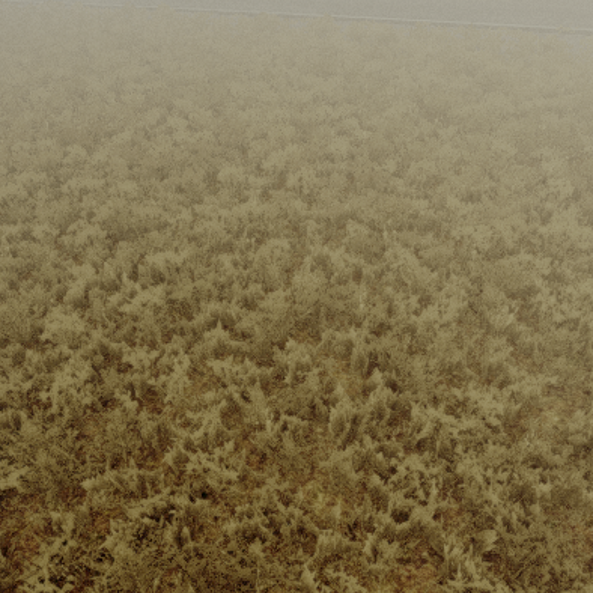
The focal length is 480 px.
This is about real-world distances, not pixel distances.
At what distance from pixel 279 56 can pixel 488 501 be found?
14817mm

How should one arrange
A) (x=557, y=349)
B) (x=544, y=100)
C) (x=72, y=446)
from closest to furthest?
(x=72, y=446), (x=557, y=349), (x=544, y=100)

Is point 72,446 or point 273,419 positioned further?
point 273,419

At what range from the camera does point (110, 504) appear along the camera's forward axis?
4827 mm

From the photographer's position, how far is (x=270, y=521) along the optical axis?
471 centimetres

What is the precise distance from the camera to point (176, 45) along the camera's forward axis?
16569 millimetres

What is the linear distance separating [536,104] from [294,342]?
30.4ft

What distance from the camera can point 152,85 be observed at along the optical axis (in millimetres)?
13067

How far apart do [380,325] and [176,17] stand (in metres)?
21.1

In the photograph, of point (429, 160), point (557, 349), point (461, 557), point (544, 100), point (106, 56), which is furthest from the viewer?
point (106, 56)

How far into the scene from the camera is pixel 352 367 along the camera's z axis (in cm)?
608

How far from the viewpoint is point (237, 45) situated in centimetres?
1591

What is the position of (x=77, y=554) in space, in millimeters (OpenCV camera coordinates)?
(-2073, 2412, 4477)

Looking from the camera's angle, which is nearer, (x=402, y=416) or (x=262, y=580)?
(x=262, y=580)

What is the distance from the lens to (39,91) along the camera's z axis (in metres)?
12.9

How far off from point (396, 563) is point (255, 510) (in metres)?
1.33

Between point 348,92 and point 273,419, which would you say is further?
point 348,92

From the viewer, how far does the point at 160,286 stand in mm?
6705

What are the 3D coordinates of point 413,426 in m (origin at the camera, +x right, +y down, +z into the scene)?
(1.20, 1.36, 5.35)

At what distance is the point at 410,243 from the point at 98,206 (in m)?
5.66

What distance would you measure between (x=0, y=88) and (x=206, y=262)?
1079cm

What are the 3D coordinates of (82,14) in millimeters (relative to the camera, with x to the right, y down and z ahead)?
(-10188, -13392, 21150)

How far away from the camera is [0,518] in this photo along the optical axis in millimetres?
4689
